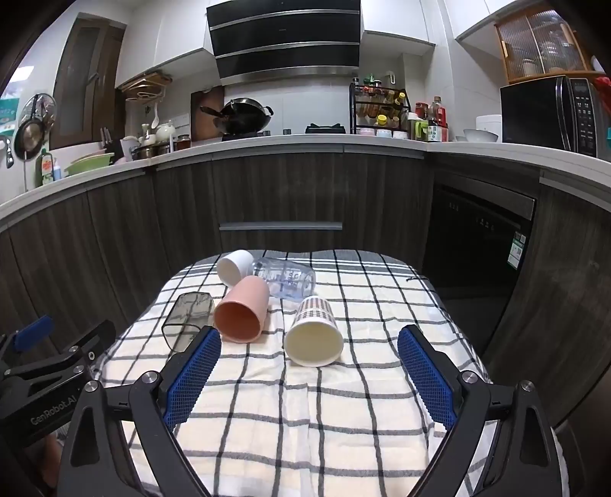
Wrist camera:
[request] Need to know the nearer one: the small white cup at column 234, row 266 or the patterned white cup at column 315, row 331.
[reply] The patterned white cup.
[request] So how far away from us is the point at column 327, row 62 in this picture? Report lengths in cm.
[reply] Roughly 105.9 cm.
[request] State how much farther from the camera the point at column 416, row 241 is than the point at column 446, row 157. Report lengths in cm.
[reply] Roughly 29.9 cm.
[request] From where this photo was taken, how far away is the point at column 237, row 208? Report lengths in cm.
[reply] Roughly 104.7 cm.
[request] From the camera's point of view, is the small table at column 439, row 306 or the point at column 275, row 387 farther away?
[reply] The small table at column 439, row 306.
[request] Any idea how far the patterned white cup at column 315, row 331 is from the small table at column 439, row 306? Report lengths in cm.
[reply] Roughly 26.9 cm.
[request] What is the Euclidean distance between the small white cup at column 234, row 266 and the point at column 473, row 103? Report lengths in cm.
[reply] Roughly 127.0 cm.
